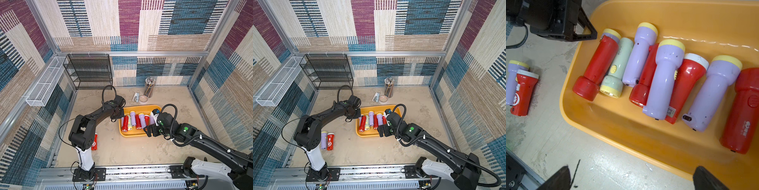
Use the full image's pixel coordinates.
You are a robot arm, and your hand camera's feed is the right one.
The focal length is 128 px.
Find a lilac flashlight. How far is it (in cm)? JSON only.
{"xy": [511, 81], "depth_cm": 36.4}
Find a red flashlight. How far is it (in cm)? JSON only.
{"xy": [524, 94], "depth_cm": 34.9}
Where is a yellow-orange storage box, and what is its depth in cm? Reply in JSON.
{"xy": [728, 19], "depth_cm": 21.2}
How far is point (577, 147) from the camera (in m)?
0.303
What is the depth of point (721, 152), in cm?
21.7
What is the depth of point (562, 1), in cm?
18.9
